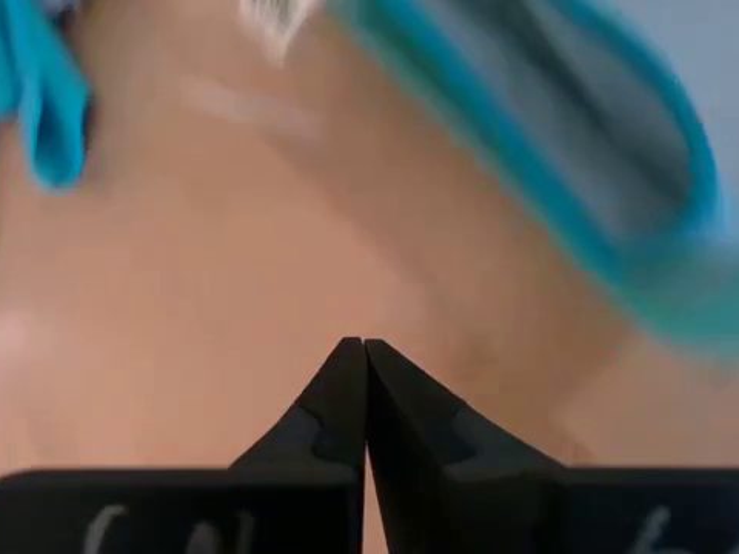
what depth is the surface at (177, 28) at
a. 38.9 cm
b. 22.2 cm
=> b
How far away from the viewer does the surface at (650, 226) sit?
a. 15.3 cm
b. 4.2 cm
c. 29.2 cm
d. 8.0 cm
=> a
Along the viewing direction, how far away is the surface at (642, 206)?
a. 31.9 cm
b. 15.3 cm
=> b
